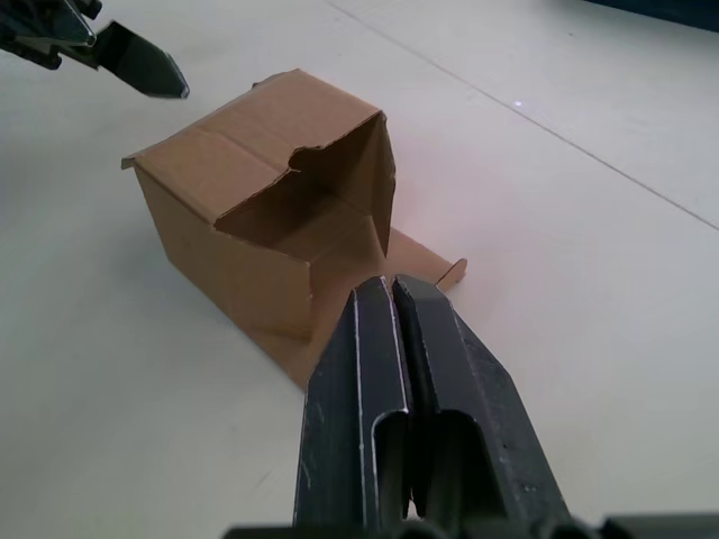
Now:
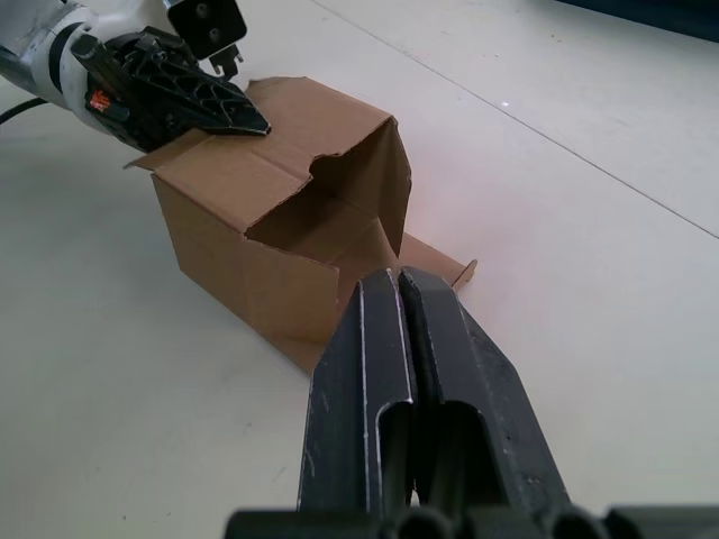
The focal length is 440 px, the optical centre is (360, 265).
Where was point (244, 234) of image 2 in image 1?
[213, 225]
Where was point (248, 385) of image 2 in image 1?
[227, 381]
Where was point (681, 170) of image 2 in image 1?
[704, 171]
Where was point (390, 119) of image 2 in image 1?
[378, 114]
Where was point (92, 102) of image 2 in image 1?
moved
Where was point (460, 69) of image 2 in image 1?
[472, 68]
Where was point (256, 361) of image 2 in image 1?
[238, 357]
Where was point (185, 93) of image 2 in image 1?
moved
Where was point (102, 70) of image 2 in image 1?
moved
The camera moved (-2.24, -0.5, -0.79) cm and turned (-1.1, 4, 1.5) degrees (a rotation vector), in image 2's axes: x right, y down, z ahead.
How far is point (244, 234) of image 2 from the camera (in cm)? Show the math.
In image 1: (213, 225)
Lens distortion: small
With the camera's turn undone = (213, 225) rotated by (1.1, -4, -1.5) degrees = (177, 220)
Disparity in x = 177 − 244 = -67 px
Pixels from centre = 177 − 360 = -183 px
Depth = (focal length × move right − pixels from centre × move ahead) ÷ disparity = (440 × (-2.24) − (-183) × (-0.79)) ÷ (-67) = (-985.6 − 144.57) ÷ (-67) = -1130.17 ÷ (-67) = 16.9 cm
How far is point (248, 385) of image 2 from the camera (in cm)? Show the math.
In image 1: (227, 381)
Lens distortion: small
With the camera's turn undone = (227, 381) rotated by (1.1, -4, -1.5) degrees = (197, 379)
Disparity in x = 197 − 248 = -51 px
Pixels from centre = 197 − 360 = -163 px
Depth = (focal length × move right − pixels from centre × move ahead) ÷ disparity = (440 × (-2.24) − (-163) × (-0.79)) ÷ (-51) = (-985.6 − 128.77) ÷ (-51) = -1114.37 ÷ (-51) = 21.9 cm
